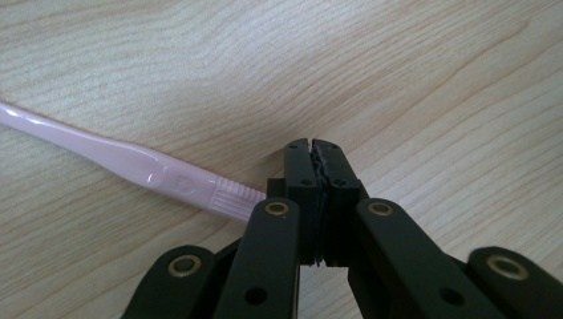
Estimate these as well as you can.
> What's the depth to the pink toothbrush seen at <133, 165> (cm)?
Approximately 9.5 cm.
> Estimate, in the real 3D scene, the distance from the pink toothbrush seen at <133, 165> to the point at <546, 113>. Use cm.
Approximately 18.7 cm.
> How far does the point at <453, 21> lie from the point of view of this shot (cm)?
Approximately 12.1 cm.
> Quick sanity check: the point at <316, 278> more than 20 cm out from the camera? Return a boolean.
False
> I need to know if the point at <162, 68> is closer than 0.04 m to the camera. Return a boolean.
False
